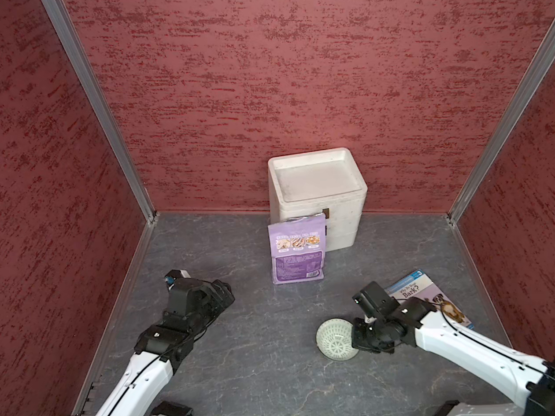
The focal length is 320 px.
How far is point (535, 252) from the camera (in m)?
0.866
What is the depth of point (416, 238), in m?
1.166
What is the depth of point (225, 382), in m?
0.839
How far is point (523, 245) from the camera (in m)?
0.918
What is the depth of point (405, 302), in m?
0.615
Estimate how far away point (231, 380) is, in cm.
84.5
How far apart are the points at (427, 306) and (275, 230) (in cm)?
46.5
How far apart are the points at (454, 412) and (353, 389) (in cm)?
24.7
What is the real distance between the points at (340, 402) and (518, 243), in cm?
68.8
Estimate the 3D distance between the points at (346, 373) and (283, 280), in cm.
33.0
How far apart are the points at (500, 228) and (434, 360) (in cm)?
47.7
